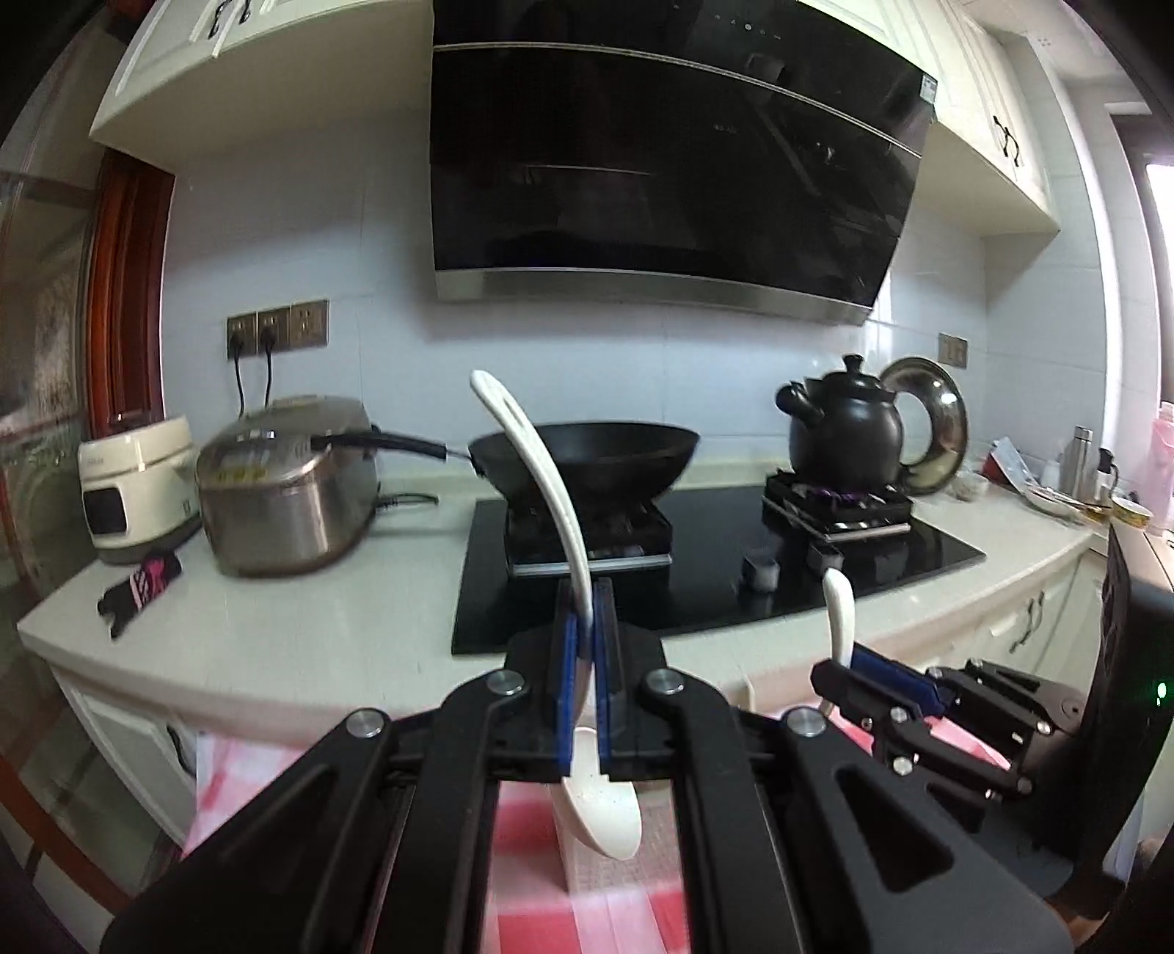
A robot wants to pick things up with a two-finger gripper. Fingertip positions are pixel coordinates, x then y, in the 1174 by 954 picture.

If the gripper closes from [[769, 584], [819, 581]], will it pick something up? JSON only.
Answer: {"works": false, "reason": "finger_hits_object"}

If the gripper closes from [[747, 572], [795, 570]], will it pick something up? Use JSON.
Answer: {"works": false, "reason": "finger_hits_object"}

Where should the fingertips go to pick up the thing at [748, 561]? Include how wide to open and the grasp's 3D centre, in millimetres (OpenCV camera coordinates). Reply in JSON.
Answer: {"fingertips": [[736, 585], [781, 589]], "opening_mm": 55, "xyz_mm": [202, 121, 491]}

